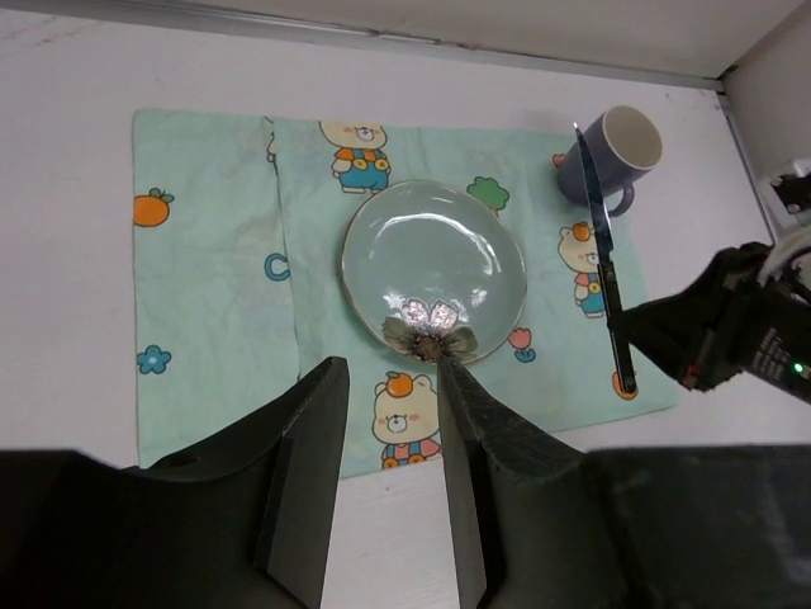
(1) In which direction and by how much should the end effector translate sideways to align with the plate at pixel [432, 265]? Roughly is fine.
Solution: 0.03m right.
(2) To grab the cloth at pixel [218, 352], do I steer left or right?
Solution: Left.
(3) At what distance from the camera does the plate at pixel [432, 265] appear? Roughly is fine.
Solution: About 0.52m.
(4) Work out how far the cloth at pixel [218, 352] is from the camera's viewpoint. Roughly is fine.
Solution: About 0.42m.
